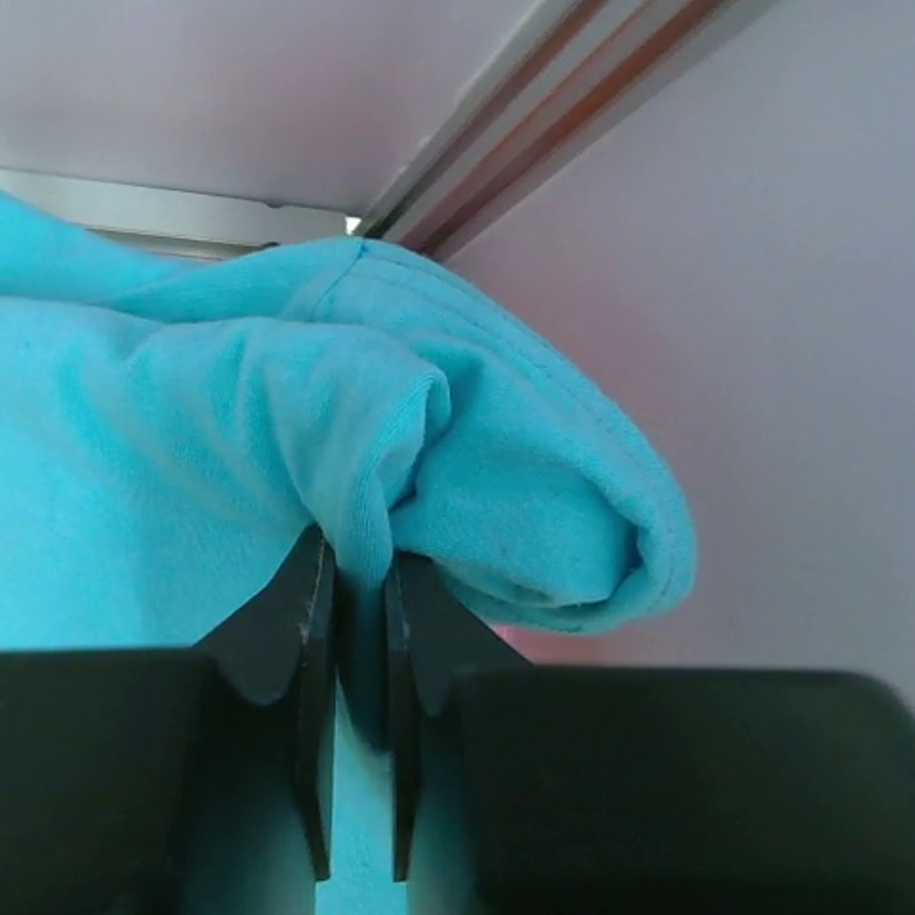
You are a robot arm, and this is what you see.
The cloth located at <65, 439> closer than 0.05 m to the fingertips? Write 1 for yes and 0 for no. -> 0
